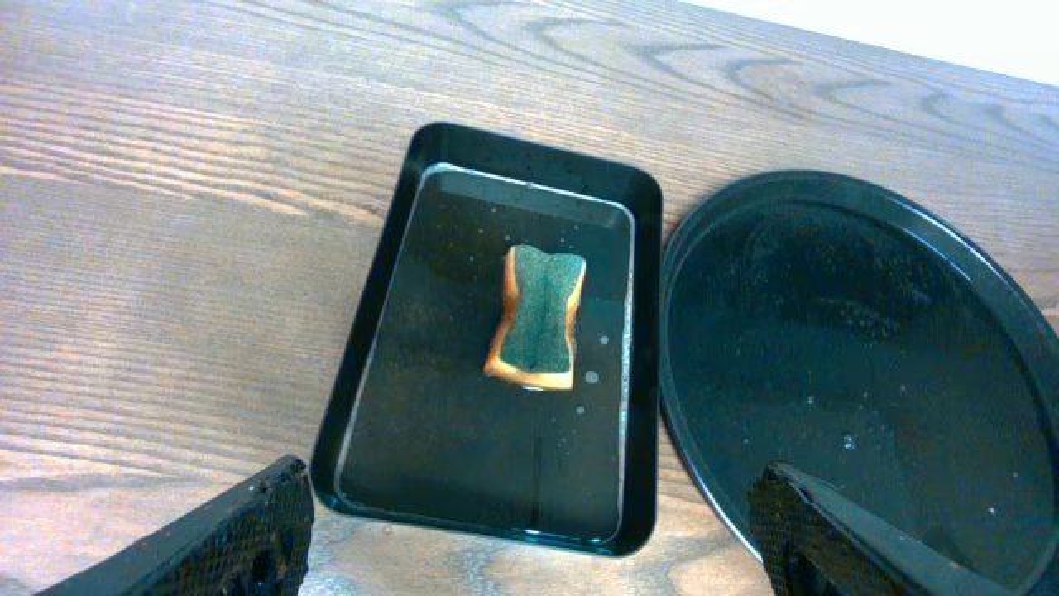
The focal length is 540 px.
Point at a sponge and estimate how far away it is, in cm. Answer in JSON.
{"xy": [531, 350], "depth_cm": 33.4}
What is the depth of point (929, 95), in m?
0.59
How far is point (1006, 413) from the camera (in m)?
0.41
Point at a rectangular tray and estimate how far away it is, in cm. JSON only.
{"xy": [457, 452], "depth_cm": 32.4}
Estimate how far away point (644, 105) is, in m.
0.50
